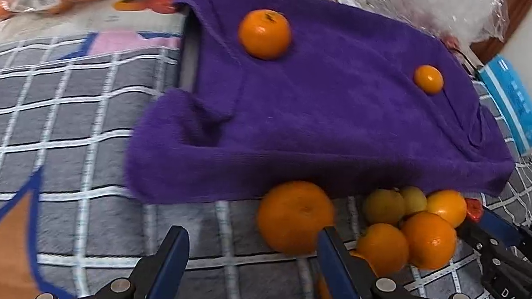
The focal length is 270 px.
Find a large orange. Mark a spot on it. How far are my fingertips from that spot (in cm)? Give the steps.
Where the fingertips would meet: at (252, 233), depth ≈ 13.1 cm
Large orange: at (294, 216), depth ≈ 13.0 cm
Forward = object depth - fingertip depth = 13.0 - 13.1 = -0.1 cm
Right of the fingertips ≈ 2.0 cm
Down from the fingertips ≈ -0.8 cm
Straight-line distance = sqrt(forward^2 + right^2 + down^2) = sqrt((-0.1)^2 + 2.0^2 + (-0.8)^2) = 2.2 cm
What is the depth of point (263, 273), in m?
0.137
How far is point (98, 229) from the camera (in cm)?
12.5
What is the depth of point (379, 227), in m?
0.143
